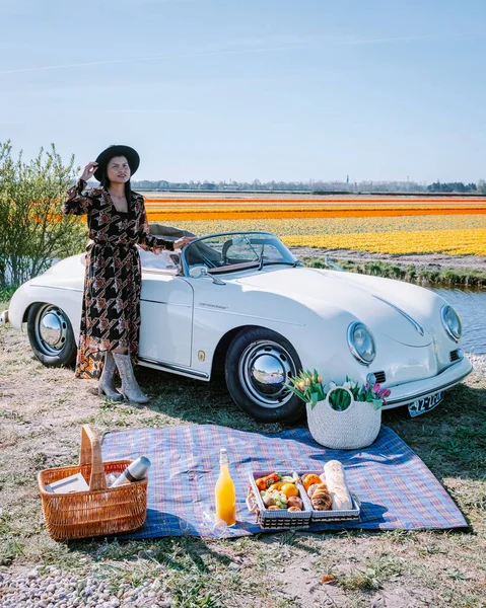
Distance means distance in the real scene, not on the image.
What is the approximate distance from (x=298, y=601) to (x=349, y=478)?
1444 mm

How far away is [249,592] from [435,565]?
3.02 feet

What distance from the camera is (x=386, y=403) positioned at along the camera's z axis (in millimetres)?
4992

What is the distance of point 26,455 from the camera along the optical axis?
4797 mm

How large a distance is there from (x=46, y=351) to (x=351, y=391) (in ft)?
11.8

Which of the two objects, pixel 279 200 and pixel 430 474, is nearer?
pixel 430 474

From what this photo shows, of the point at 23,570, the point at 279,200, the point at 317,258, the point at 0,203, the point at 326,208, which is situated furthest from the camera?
the point at 279,200

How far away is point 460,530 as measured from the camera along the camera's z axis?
378 cm

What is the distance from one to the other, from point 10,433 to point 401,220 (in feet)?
123

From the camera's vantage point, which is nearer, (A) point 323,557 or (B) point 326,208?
(A) point 323,557

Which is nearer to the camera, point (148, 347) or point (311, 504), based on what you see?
point (311, 504)

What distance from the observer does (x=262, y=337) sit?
5.30 m

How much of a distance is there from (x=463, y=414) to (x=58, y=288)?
12.5 feet

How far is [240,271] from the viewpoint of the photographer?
20.1 ft

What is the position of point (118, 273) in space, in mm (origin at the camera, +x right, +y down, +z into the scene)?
(-1039, -258, 5918)

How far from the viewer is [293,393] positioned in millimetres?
5211

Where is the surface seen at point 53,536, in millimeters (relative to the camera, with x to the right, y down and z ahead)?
(-950, 1165, 3557)

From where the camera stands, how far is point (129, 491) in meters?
3.62

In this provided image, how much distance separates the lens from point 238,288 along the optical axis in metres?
5.58

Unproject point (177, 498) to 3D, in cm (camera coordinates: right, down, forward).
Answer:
(-38, 113, 412)

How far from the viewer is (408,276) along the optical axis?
57.8ft

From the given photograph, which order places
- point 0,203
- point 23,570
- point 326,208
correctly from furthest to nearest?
1. point 326,208
2. point 0,203
3. point 23,570

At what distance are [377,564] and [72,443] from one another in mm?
2538
